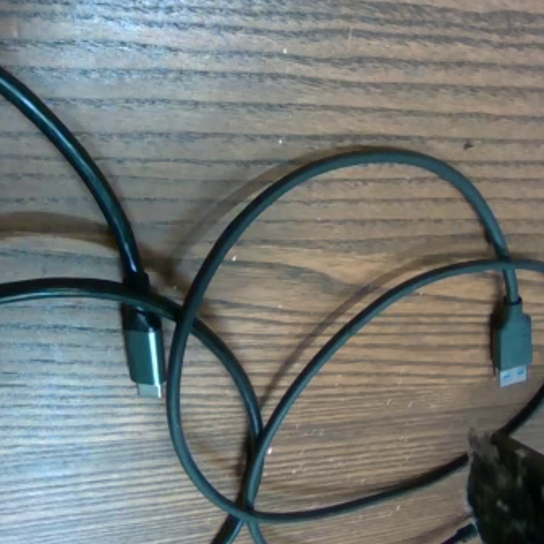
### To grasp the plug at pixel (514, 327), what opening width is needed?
1.7 cm

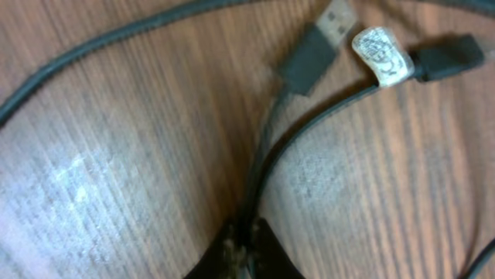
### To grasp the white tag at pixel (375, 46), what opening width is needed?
1.1 cm

